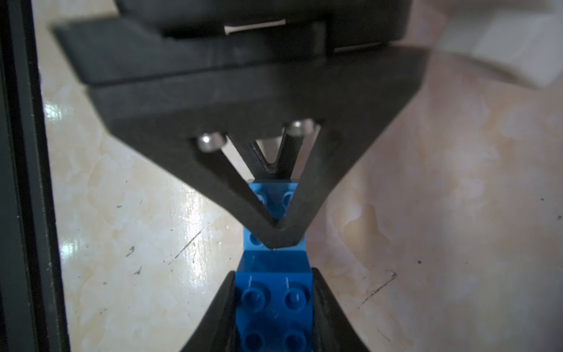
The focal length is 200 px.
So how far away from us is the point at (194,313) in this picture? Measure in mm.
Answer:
139 mm.
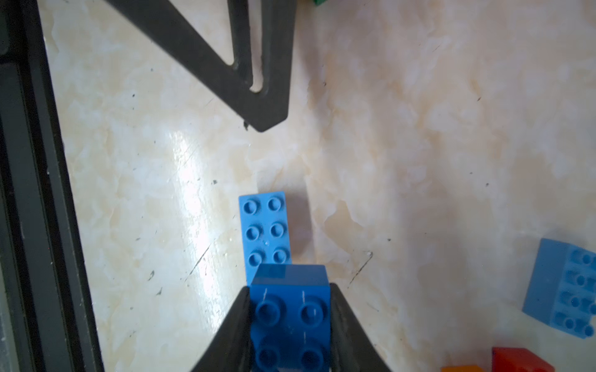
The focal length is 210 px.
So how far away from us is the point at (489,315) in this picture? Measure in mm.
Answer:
184 mm.
